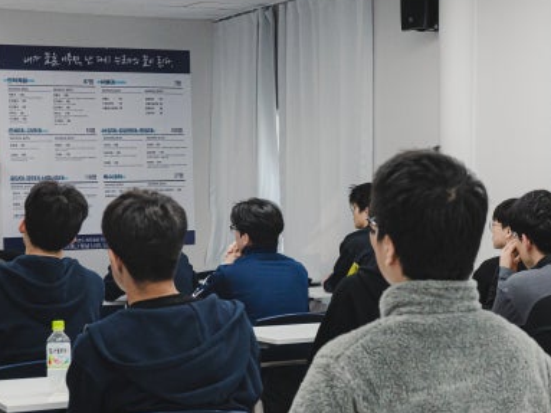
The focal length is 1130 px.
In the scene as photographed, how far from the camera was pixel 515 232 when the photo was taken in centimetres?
427

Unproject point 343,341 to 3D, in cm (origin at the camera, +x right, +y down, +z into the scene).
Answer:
(11, 23, 188)

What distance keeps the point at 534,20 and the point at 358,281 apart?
306 cm

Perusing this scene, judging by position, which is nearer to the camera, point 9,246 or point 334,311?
point 334,311

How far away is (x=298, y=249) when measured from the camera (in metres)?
8.54

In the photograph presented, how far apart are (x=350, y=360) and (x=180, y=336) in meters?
1.16

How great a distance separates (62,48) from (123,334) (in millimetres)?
6648

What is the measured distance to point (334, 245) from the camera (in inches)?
322

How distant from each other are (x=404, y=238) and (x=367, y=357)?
22 cm

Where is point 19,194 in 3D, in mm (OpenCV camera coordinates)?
(-2054, -91, 9051)

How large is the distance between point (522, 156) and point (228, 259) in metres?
2.41

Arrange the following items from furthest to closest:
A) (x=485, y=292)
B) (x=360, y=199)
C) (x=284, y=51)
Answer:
(x=284, y=51) > (x=360, y=199) > (x=485, y=292)

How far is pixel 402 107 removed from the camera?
7.60 meters

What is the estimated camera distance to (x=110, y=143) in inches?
372

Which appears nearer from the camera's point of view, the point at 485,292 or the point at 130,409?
the point at 130,409

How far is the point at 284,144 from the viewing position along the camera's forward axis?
884 cm

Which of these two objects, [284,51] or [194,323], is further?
[284,51]

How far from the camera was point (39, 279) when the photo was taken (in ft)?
12.8

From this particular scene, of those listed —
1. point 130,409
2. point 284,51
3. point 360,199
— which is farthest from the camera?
point 284,51

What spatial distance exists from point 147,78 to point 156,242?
6795 millimetres

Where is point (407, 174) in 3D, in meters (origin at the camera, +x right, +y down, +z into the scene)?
(0.23, -0.05, 1.95)

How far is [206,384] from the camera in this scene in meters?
2.96

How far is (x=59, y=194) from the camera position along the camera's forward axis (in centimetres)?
395
